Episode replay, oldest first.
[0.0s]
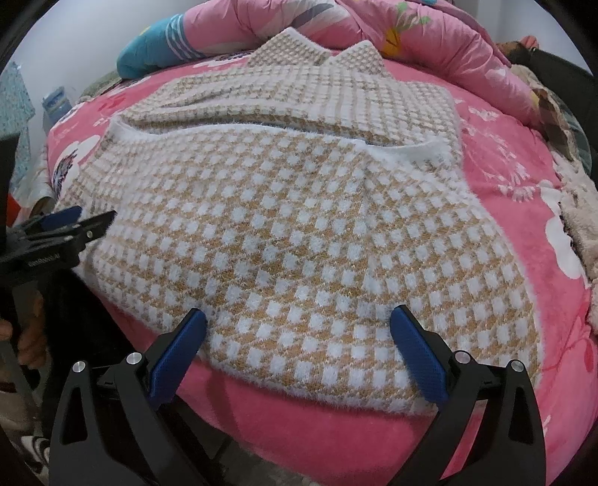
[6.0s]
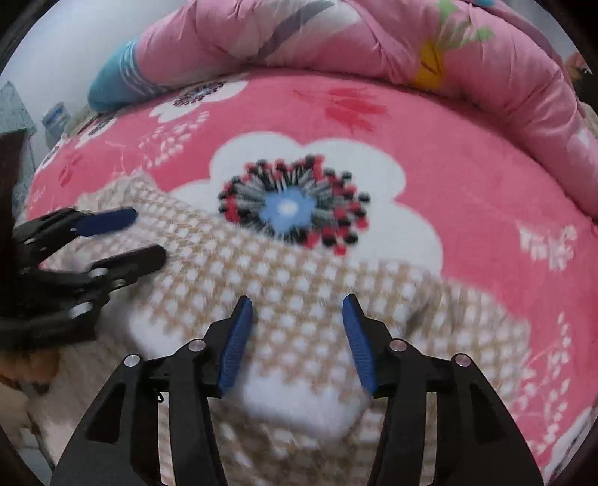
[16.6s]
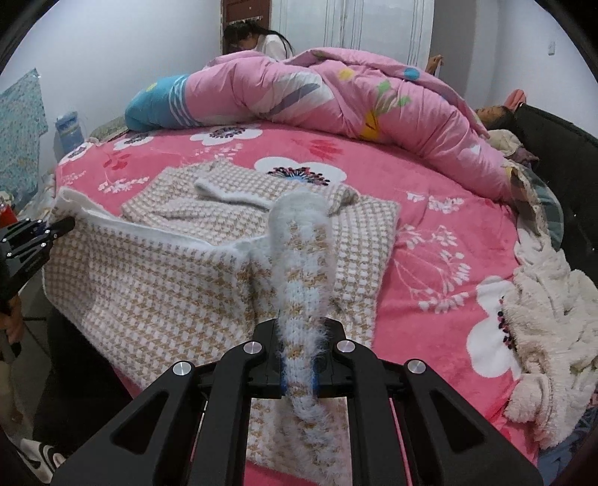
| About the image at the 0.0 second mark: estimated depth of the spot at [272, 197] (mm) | 128 |
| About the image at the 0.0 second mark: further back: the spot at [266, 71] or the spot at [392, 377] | spot at [266, 71] |
